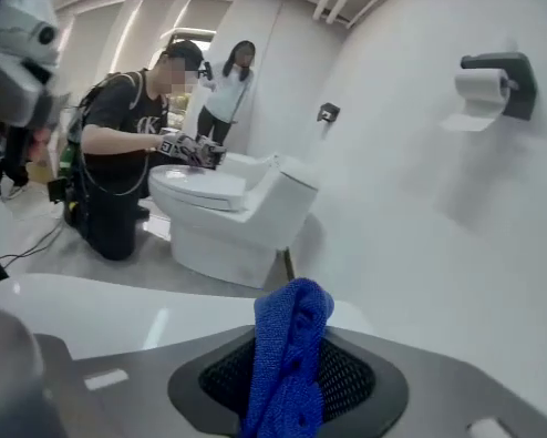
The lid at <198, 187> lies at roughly 65.3 cm from the camera.
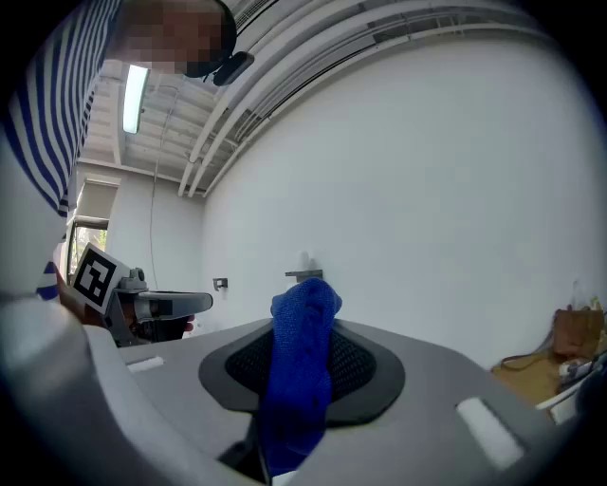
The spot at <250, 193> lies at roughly 125.1 cm from the camera.
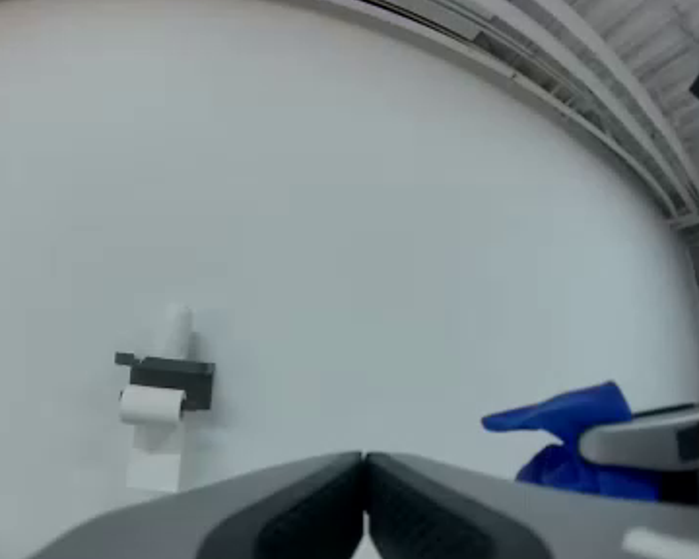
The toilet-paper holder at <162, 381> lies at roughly 49.1 cm from the camera.
